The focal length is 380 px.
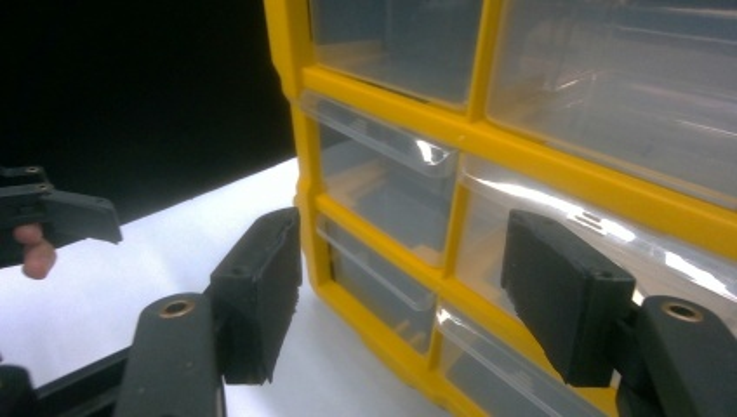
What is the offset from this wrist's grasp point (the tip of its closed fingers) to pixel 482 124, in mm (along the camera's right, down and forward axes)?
(40, -42, 48)

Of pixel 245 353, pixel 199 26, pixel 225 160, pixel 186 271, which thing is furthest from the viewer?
pixel 225 160

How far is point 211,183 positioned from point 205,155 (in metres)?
0.040

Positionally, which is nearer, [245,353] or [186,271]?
[245,353]

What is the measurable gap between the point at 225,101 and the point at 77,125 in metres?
0.162

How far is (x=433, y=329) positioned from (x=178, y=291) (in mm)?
256

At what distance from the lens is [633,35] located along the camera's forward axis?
11.9 centimetres

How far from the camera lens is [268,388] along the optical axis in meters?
0.287

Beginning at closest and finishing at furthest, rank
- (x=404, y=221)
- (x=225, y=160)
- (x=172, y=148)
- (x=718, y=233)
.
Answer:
(x=718, y=233) → (x=404, y=221) → (x=172, y=148) → (x=225, y=160)

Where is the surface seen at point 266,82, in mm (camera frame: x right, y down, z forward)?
(-138, -171, 513)

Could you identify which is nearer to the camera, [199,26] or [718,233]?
[718,233]

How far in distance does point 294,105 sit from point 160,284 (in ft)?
0.804

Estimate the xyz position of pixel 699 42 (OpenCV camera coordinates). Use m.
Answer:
(0.097, -0.049, 0.110)

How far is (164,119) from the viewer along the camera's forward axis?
1.492ft

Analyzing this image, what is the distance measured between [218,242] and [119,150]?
0.538 feet

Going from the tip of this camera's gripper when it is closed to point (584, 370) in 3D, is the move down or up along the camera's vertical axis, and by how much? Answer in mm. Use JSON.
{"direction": "down", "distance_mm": 28}

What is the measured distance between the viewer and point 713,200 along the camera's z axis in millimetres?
112

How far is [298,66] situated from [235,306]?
19.6 cm

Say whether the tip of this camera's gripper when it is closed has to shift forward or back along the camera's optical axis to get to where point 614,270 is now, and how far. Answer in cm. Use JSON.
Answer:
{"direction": "back", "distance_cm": 3.6}

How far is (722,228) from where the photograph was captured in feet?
0.354

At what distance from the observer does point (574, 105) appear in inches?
5.27

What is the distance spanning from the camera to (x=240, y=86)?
1.619 ft

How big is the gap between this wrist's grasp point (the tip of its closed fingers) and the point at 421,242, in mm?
116

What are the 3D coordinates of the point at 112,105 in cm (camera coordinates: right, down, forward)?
(-28.5, -11.5, 41.8)

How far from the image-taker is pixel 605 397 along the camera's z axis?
155 mm

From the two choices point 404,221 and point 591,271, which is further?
point 404,221

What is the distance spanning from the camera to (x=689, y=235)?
0.375ft
